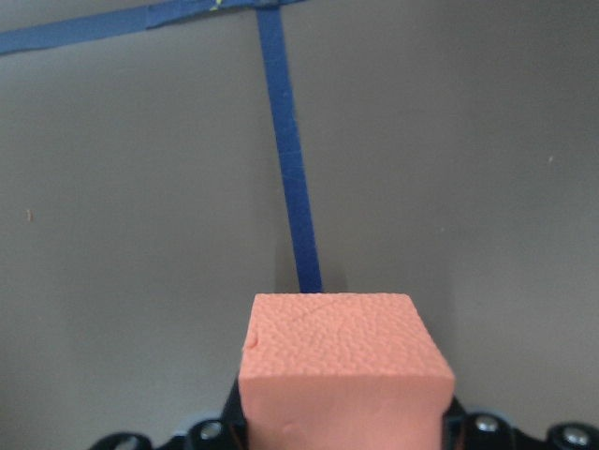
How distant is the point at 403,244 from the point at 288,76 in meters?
0.085

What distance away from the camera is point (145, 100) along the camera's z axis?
0.591ft

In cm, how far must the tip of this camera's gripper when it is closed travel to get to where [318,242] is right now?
5.8

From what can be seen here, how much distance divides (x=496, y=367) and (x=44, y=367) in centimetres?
20.3

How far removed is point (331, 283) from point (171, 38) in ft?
0.399

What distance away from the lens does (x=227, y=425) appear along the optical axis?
0.109 meters

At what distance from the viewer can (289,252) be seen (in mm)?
188

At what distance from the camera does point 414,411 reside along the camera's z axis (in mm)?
113

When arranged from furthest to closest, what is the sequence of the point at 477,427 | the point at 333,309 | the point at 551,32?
the point at 551,32
the point at 333,309
the point at 477,427

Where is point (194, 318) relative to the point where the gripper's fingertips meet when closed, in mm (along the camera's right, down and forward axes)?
(-59, -17, 31)

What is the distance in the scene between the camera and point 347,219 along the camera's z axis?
7.31 inches

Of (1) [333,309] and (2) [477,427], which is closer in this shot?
(2) [477,427]

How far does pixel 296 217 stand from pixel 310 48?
7.0 cm

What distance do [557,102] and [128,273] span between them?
195mm

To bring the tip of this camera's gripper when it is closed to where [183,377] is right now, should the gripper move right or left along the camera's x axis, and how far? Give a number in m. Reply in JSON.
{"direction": "left", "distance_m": 0.065}

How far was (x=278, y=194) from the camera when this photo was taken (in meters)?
0.185

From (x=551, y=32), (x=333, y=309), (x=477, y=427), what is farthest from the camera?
(x=551, y=32)

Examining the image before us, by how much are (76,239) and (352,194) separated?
121 mm

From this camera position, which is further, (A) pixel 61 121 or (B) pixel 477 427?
(A) pixel 61 121

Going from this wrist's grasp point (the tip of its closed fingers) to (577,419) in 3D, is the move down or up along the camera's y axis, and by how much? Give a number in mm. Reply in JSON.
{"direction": "down", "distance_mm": 30}

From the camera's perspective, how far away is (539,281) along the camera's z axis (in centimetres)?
18.8

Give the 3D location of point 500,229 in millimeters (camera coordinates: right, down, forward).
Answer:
(85, 1, 186)

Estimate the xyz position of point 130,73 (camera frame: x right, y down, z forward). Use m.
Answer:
(-0.070, -0.063, 0.179)

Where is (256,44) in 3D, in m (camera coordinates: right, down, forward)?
(-0.018, -0.074, 0.177)

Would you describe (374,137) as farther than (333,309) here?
Yes

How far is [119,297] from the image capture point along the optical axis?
0.191 metres

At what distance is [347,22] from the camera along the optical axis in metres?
0.176
